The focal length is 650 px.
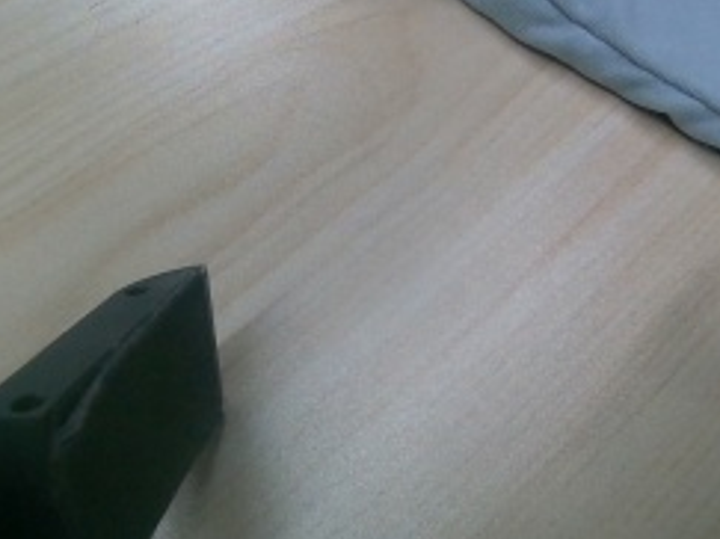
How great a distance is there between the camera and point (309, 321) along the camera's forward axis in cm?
10.8

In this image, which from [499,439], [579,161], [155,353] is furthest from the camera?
[579,161]

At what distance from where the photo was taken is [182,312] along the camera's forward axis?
8.2cm

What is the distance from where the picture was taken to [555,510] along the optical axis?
0.09 m

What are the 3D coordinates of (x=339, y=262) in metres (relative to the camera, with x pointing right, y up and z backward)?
(-0.003, 0.001, -0.113)

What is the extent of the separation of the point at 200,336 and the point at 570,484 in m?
0.06

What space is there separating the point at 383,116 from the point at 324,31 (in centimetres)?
2.7

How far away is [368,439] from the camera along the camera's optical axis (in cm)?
9.8

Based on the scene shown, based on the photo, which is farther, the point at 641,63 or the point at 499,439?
the point at 641,63

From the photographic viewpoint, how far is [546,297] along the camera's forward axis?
0.347 feet

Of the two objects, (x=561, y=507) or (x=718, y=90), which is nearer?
(x=561, y=507)

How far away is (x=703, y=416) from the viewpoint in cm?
9.4

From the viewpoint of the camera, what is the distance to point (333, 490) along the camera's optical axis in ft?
0.31

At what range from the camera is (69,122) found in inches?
5.20

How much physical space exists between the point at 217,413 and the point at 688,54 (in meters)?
0.11

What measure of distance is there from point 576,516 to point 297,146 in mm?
81

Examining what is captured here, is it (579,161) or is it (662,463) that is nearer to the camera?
(662,463)

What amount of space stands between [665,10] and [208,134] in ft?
0.32

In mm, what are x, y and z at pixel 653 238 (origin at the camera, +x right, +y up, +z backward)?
(52, 5, -109)

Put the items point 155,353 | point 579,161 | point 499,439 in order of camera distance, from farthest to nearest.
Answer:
point 579,161, point 499,439, point 155,353

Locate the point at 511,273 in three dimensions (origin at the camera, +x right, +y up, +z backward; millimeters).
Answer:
(26, -1, -108)

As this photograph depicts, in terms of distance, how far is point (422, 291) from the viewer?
10.9 cm

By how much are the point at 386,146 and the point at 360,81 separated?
0.02 meters
